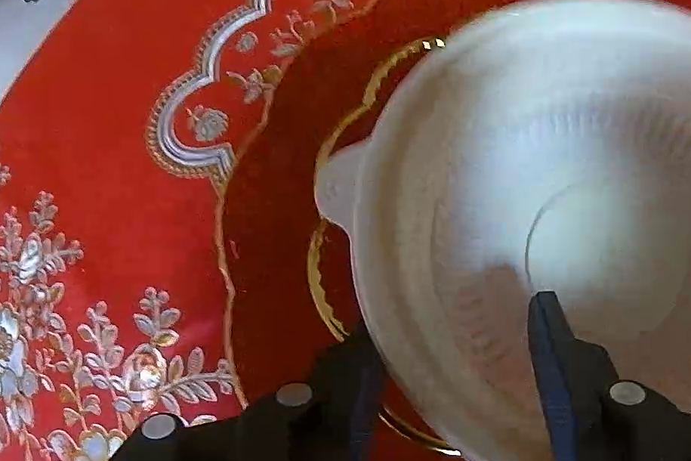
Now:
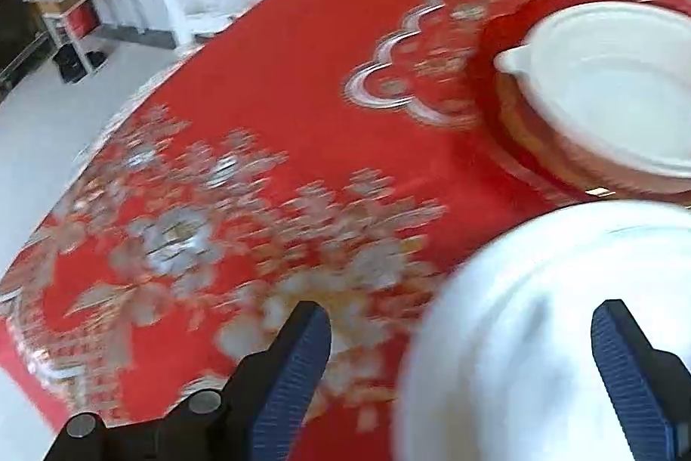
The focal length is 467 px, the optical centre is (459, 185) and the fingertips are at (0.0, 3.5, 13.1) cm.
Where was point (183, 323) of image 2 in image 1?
[21, 459]
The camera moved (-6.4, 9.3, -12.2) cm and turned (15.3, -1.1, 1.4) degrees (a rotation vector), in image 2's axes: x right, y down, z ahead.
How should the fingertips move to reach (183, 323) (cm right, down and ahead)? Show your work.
Same point in image 1: (21, 459)
Lens distortion: too large to triangulate
Depth ≈ 20.0 cm
Right of the camera ≈ -14.0 cm
Down from the camera ≈ 7.0 cm
Offset = (right, down, depth) - fingertips = (-14.0, 7.0, 20.0) - (0.0, 3.5, 13.1) = (-14.0, 3.5, 6.9) cm
Would the fingertips close on that exact spot? no
